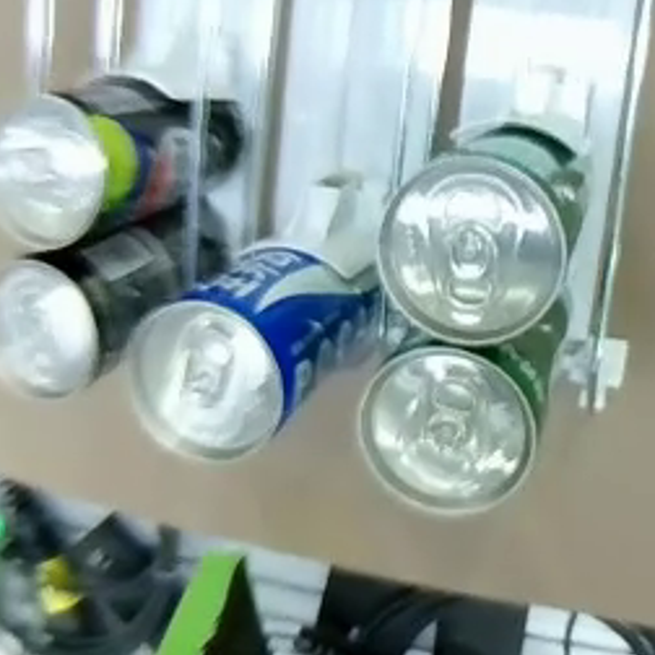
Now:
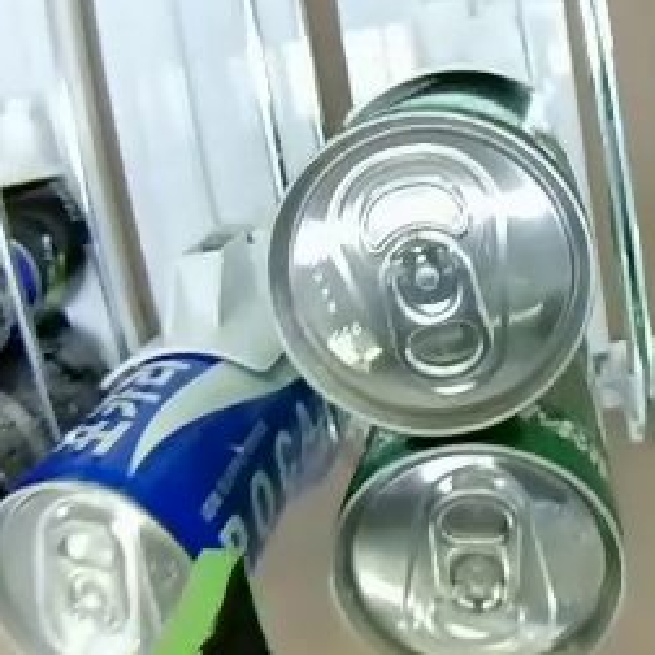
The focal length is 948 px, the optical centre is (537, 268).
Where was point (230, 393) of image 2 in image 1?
[321, 286]
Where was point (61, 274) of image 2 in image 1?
[217, 168]
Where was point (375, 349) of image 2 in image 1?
[428, 282]
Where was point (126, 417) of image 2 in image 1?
[257, 279]
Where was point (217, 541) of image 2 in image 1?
[293, 369]
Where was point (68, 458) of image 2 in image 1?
[217, 292]
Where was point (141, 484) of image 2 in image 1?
[259, 321]
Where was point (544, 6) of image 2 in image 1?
[613, 84]
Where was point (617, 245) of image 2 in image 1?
[615, 267]
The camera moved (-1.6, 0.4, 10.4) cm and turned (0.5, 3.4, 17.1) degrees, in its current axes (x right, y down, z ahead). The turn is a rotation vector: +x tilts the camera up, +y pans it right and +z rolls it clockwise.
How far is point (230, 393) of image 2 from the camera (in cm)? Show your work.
Same point in image 1: (321, 286)
Lens distortion: too large to triangulate
Estimated depth: about 20.9 cm
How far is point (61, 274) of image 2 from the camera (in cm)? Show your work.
Same point in image 1: (217, 168)
Lens distortion: too large to triangulate
Estimated depth: about 25.8 cm
